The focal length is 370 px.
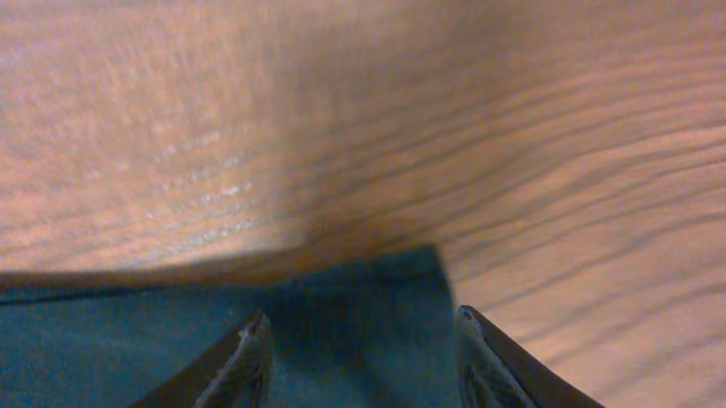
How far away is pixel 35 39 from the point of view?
0.387 ft

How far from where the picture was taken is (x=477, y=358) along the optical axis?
7.2cm

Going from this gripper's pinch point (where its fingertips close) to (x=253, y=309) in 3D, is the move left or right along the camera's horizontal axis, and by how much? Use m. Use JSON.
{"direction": "left", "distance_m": 0.035}

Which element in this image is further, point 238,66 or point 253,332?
point 238,66

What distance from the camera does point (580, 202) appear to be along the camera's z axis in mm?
122

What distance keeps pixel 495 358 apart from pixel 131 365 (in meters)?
0.118

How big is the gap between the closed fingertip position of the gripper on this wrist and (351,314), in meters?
0.027

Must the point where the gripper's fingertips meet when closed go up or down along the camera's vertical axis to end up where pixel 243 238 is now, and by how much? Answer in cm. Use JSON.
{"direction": "up", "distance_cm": 2.3}

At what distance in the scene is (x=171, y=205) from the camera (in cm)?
12.0

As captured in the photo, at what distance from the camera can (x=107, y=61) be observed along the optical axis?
4.66 inches

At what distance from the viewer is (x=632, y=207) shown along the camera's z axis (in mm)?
122

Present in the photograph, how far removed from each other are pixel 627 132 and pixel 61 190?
0.188 m

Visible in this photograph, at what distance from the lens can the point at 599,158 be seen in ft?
0.397

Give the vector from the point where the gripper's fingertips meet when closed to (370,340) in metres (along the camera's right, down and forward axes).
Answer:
(0.004, 0.011, 0.027)

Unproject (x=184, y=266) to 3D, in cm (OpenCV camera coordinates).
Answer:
(-5.8, 2.1, 12.1)

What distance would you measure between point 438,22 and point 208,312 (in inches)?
4.78

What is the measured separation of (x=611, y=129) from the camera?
0.121 metres

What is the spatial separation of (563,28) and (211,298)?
146 mm

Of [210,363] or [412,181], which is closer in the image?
[210,363]

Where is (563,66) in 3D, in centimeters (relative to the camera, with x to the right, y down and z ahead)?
(6.7, -4.5, 12.0)

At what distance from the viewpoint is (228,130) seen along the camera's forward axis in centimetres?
12.0

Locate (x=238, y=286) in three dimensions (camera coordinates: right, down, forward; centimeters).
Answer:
(-4.0, 2.8, 12.1)

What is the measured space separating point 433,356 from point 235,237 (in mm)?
77

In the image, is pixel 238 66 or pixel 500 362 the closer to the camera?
pixel 500 362
